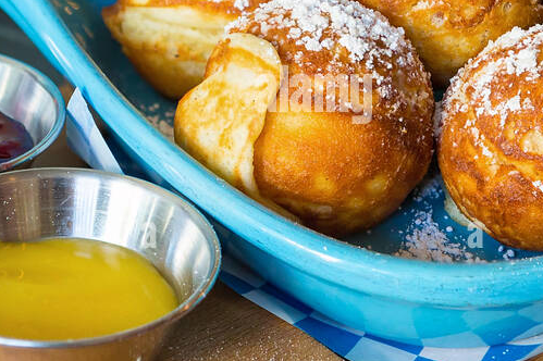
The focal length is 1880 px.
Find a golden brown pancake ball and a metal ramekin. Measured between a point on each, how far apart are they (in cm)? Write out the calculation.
Golden brown pancake ball: pixel (312, 111), depth ≈ 40.4 cm
Metal ramekin: pixel (54, 219), depth ≈ 41.2 cm
Difference in the image plane ≈ 6.1 cm
Depth difference = 41.2 − 40.4 = 0.8 cm
Distance = √(difference in the image plane² + depth difference²) = √(6.1² + 0.8²) = 6.2 cm
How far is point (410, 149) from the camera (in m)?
0.417
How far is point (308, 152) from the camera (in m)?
0.405
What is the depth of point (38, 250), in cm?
40.6
